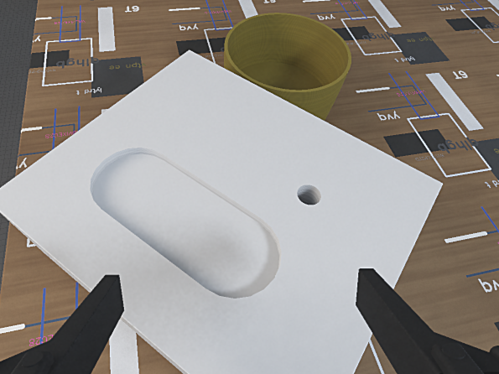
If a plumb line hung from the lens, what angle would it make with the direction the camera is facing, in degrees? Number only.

34

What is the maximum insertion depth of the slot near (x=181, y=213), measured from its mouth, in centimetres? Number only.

0.6

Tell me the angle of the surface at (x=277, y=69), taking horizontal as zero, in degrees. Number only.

0

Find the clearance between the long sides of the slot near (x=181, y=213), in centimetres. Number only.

4.8

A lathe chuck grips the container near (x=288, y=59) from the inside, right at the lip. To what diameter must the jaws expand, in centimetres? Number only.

10.7

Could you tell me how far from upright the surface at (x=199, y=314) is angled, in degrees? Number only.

90

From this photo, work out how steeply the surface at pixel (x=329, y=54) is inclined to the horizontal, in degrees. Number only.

88

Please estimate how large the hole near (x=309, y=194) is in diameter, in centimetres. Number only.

1.4

